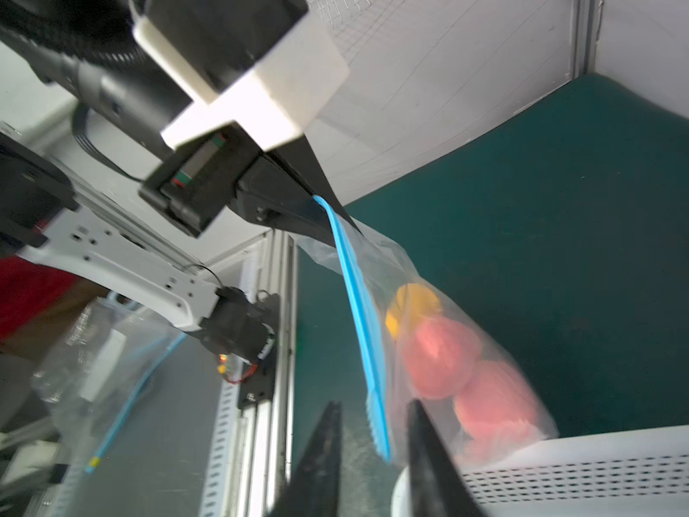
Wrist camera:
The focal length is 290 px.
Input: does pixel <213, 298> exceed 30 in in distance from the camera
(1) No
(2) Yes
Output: (1) No
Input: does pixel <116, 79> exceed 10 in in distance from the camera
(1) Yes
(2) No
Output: (2) No
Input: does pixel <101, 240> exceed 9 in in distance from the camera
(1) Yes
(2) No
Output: (1) Yes
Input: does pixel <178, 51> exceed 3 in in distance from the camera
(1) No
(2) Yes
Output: (2) Yes
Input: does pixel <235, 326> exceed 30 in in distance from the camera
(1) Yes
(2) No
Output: (2) No
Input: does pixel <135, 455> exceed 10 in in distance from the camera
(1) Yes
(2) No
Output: (1) Yes
